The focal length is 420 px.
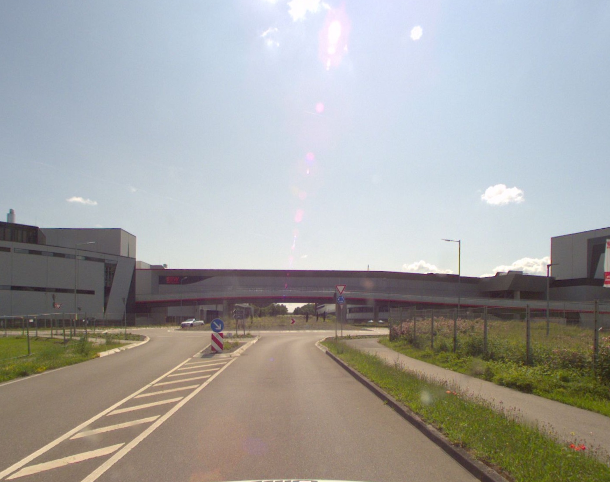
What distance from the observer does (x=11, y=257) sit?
217ft

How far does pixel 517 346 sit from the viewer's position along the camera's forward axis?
12491 mm

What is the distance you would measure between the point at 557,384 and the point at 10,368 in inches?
534

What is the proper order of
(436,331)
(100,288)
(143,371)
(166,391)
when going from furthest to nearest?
(100,288) → (436,331) → (143,371) → (166,391)

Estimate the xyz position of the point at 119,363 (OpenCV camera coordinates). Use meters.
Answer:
(-6.80, 4.36, 14.49)

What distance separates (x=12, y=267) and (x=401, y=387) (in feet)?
250

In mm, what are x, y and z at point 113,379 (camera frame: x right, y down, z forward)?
(-5016, 3542, 10296)

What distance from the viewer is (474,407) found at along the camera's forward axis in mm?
5986

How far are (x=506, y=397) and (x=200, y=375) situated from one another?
735 cm

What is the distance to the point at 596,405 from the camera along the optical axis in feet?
24.7

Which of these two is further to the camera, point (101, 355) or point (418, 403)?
point (101, 355)

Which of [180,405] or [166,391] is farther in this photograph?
[166,391]

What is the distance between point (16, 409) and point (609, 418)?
986 centimetres

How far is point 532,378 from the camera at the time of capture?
957cm

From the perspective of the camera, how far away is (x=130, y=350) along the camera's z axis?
20493mm

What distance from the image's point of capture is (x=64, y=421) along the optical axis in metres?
5.82

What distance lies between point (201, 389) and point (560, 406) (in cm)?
699

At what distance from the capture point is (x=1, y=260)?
6498 centimetres

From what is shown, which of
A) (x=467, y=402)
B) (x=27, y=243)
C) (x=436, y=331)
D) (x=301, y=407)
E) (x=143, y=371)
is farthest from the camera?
(x=27, y=243)

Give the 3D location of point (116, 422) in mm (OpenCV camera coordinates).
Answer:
(-2810, 2644, 5738)

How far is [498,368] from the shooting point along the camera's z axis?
11807mm

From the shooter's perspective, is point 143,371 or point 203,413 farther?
point 143,371

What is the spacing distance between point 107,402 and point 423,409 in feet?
18.7
